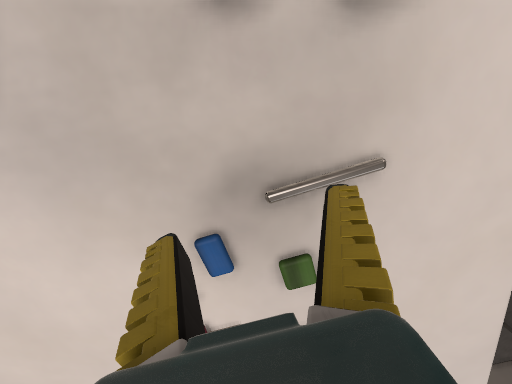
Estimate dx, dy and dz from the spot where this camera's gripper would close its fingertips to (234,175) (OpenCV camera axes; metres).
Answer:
(-0.023, -0.044, 0.079)

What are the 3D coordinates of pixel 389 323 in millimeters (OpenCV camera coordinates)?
(27, 27, 38)

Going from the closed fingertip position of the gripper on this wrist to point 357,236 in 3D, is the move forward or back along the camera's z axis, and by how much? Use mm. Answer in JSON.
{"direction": "back", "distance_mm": 61}

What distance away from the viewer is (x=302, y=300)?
29.5 centimetres

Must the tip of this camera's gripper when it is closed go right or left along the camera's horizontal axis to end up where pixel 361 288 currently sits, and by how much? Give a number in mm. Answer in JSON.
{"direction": "right", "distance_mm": 34}

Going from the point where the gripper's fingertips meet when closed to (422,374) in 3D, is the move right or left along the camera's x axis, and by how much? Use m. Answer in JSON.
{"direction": "right", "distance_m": 0.028}

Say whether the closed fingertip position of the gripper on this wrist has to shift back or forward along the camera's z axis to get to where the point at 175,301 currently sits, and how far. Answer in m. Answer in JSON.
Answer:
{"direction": "back", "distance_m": 0.060}

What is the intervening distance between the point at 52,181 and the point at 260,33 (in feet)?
0.88

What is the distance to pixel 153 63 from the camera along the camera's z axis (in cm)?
17.5

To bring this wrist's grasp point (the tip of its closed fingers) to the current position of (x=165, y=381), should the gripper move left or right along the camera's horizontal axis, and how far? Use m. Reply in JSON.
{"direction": "left", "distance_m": 0.018}

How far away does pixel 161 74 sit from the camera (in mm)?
178

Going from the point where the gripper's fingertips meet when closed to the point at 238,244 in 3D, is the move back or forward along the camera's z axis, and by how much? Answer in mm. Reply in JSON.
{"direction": "forward", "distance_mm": 114}

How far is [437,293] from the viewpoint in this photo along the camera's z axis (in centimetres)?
30.2

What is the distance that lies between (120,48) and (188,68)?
60 mm

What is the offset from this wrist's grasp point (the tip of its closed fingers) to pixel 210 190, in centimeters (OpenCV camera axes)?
(-5.2, -2.7, 8.4)

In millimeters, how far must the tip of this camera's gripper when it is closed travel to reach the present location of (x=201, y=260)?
156

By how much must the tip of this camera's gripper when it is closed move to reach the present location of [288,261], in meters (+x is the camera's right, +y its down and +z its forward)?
(0.045, 0.068, 0.116)

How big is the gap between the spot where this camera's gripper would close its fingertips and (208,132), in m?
0.12

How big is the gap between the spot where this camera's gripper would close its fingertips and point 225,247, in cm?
12.5

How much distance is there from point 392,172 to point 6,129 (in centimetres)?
41.3
